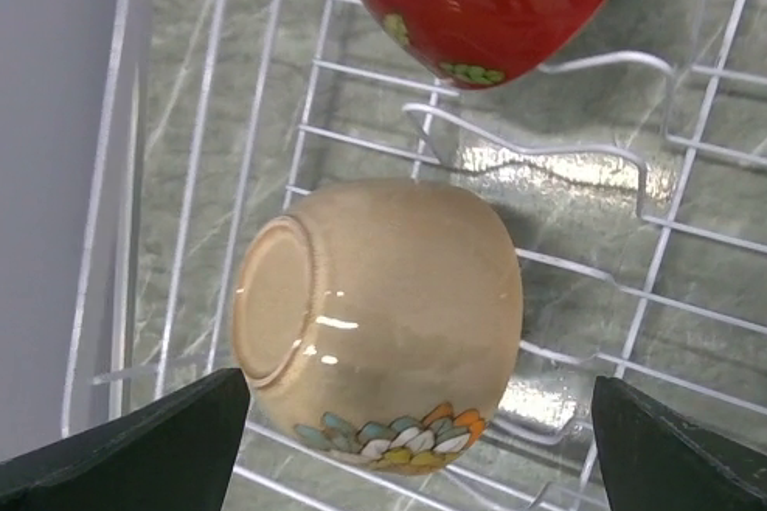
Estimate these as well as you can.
A straight line from the dark red bowl @ (482,0) to the beige bowl @ (382,319) would be 9.8 centimetres long.
In the depth comparison of the beige bowl @ (382,319) and the dish rack, the closer one is the beige bowl.
The estimated depth of the dark red bowl @ (482,0) from the camera is 17.6 centimetres.
The real width of the beige bowl @ (382,319) is roughly 10.2 centimetres.
